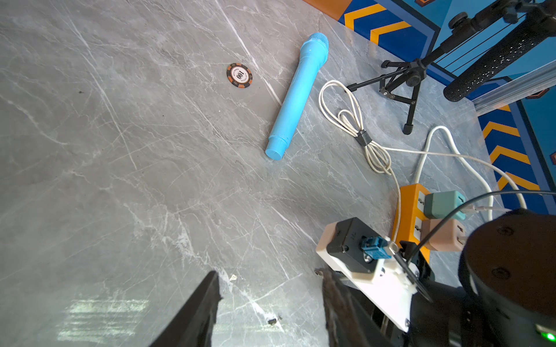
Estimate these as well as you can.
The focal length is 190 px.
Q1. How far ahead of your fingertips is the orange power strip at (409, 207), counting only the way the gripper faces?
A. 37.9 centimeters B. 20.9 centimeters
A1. B

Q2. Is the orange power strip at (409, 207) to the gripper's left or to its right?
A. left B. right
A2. B

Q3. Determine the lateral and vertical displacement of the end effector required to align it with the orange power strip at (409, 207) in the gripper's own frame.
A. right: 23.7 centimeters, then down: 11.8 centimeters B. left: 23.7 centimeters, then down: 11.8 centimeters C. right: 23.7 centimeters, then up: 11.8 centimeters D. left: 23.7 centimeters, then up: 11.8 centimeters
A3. A

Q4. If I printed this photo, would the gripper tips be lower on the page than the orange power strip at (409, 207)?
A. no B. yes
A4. B

